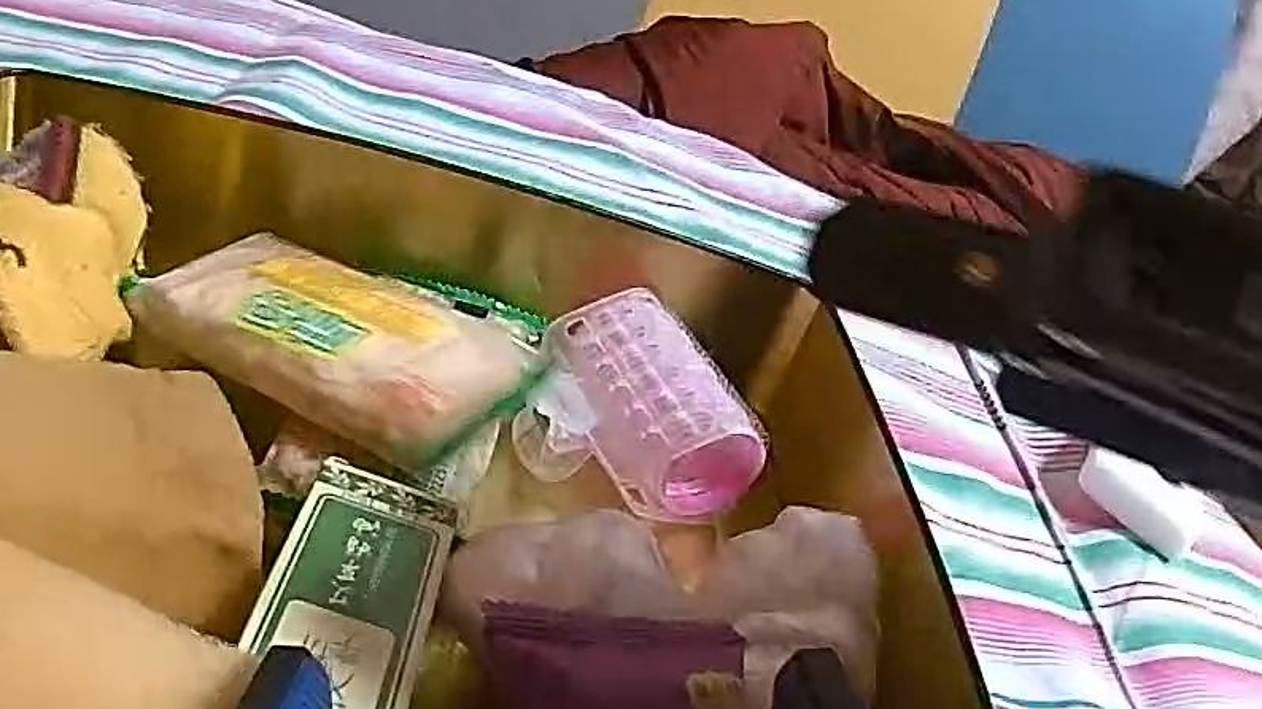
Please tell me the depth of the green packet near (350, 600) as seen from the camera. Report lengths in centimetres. Its depth is about 16.8 centimetres.
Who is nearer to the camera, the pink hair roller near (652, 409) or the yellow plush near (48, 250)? The yellow plush is nearer.
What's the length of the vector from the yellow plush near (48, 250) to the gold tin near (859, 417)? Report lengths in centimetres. I get 21.2 centimetres.
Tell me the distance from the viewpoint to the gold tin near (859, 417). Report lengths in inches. Maybe 9.8 inches.
